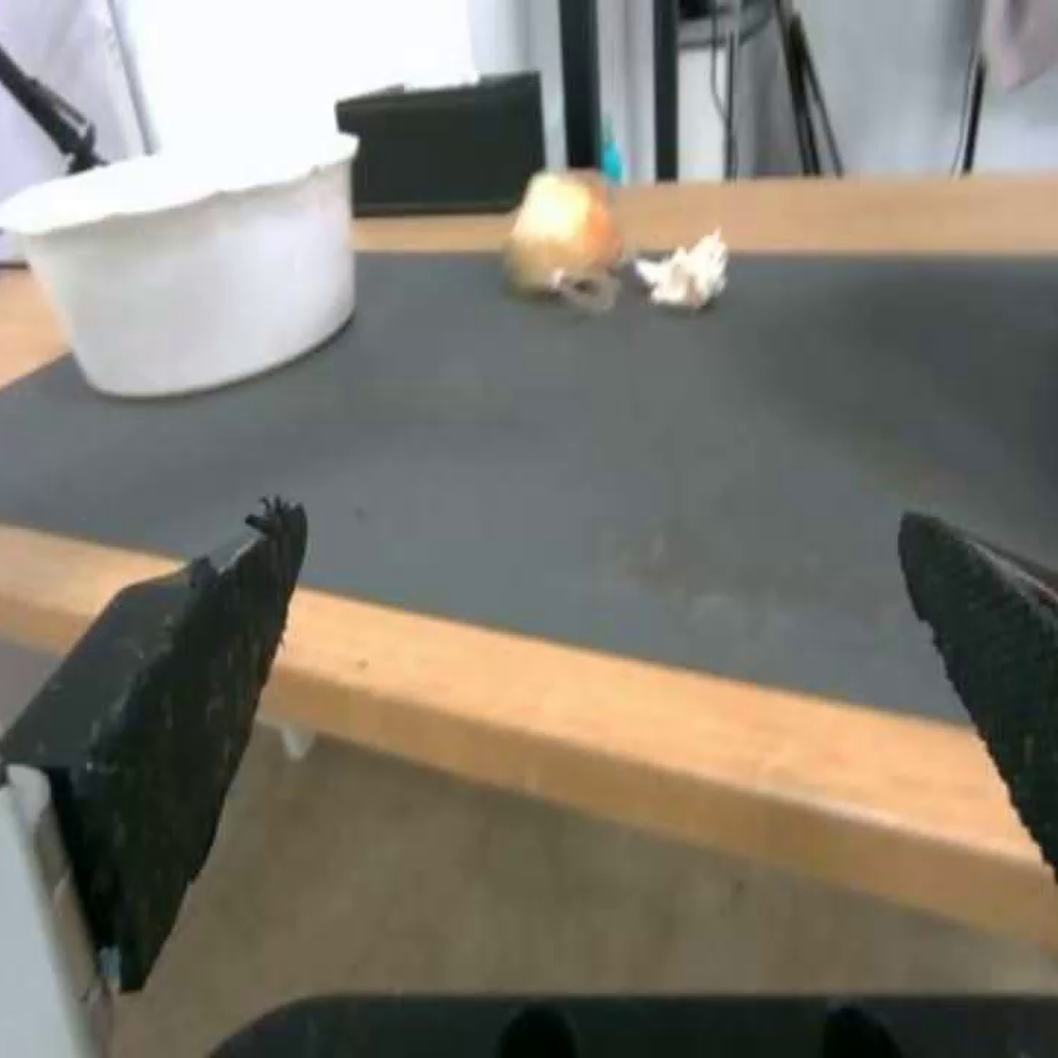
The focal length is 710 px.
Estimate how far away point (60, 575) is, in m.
0.315
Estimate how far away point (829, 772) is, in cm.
20.1
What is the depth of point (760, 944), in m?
0.950
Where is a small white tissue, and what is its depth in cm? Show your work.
Pixel: (685, 281)
Endpoints: (650, 290), (726, 263)
Size in pixels = √((726 - 650)² + (290 - 263)²) = 81 px
Actual size ≈ 5.1 cm
Distance = focal length · actual size / size in pixels = 710 · 5.1 / 81 = 44.7 cm
